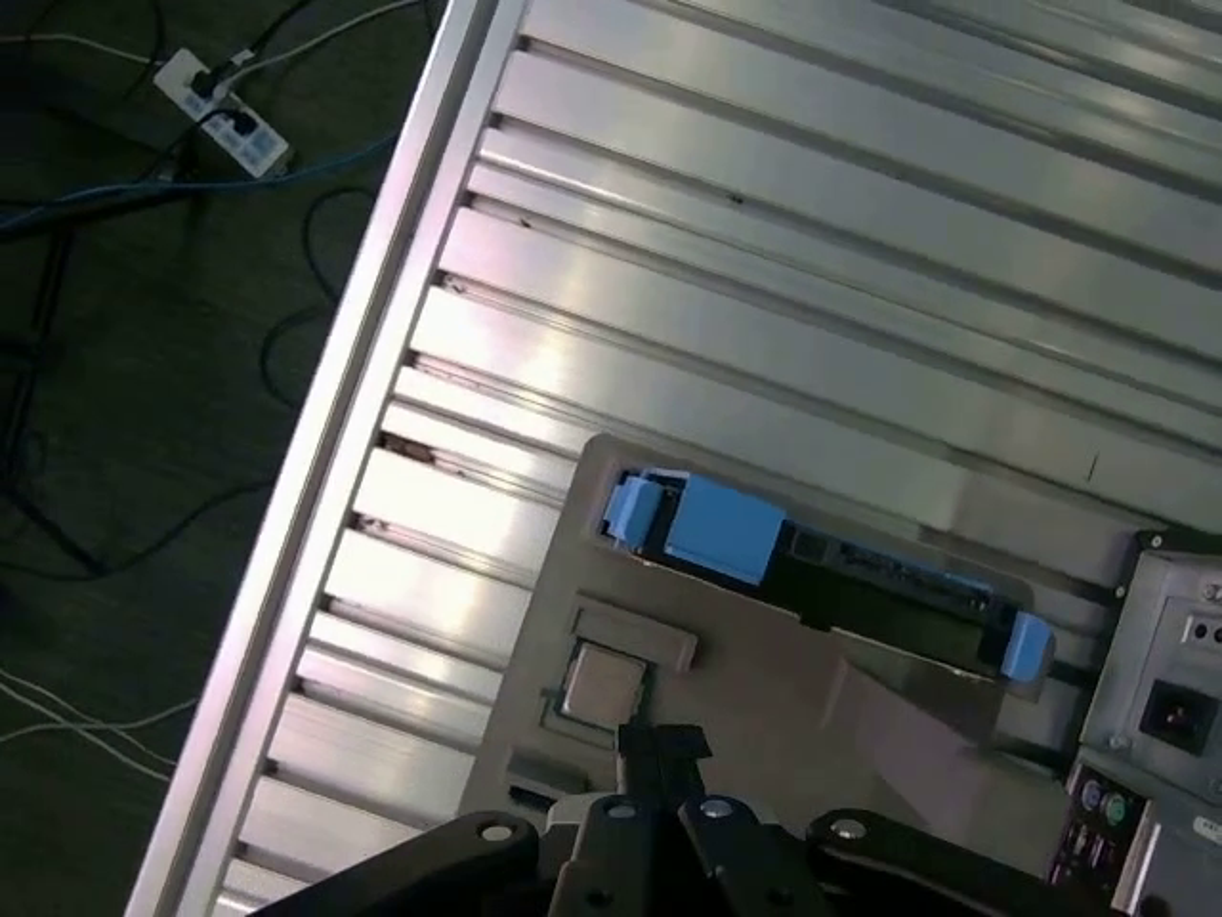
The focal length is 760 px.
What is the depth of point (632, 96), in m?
0.359
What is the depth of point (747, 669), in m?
0.340
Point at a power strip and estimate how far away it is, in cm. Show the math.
Pixel: (260, 151)
Edge pixels: (165, 63), (281, 171)
Size in pixels = √((281 - 165)² + (171 - 63)²) = 158 px
Physical size ≈ 24.2 cm
Distance from the camera = focal length × physical size / size in pixels = 760 × 24.2 / 158 = 116.4 cm
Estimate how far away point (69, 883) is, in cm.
117.4
